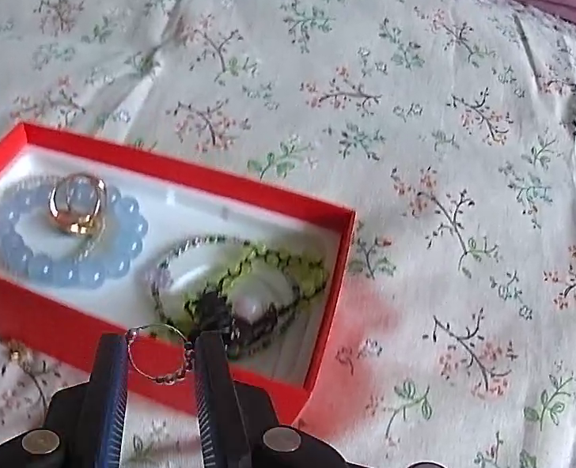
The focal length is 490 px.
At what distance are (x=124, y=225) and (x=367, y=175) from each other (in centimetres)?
16.0

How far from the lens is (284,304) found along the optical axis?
0.20 m

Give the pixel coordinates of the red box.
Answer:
[100,331]

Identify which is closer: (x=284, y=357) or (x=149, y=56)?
(x=284, y=357)

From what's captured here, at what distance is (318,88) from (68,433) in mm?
323

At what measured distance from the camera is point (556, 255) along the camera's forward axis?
11.27 inches

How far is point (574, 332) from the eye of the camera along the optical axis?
252 millimetres

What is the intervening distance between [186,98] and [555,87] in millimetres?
317

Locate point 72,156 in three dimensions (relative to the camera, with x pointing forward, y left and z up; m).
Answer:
(0.232, 0.111, 0.041)

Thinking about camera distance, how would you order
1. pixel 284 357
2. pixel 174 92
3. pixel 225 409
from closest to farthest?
pixel 225 409
pixel 284 357
pixel 174 92

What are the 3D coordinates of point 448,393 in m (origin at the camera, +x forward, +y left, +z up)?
(0.219, -0.081, -0.075)

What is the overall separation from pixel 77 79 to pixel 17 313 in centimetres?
21.3

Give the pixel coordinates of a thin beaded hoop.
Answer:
(159, 360)

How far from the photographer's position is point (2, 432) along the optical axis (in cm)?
17.4

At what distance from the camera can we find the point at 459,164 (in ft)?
1.05

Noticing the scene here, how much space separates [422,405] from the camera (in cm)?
21.3

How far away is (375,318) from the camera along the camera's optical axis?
0.796ft

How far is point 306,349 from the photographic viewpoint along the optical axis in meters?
0.18

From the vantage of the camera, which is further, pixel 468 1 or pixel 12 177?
pixel 468 1
